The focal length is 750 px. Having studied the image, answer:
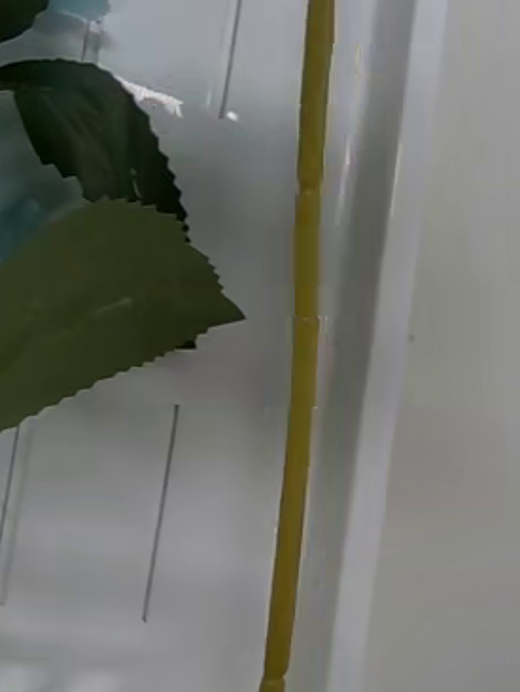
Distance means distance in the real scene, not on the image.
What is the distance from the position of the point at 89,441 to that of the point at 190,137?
0.11 metres

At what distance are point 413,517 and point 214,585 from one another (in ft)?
0.27

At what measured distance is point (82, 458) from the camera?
0.25 metres

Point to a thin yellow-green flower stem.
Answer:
(297, 426)

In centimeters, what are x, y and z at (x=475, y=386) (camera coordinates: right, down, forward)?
(8.6, 1.7, 29.9)

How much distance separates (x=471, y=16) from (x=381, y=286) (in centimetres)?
14.2

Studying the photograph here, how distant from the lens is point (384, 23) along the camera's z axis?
290mm

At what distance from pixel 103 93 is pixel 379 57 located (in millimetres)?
112

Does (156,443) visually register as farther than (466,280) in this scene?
No

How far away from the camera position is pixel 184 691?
246 millimetres

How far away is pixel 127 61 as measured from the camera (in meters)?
0.27

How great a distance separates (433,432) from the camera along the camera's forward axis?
29.1 centimetres

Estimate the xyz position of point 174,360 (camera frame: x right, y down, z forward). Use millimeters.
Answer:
(-30, 5, 259)

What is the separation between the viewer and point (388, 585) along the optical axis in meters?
0.28

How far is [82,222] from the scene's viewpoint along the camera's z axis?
0.18m

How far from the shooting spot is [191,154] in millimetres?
271
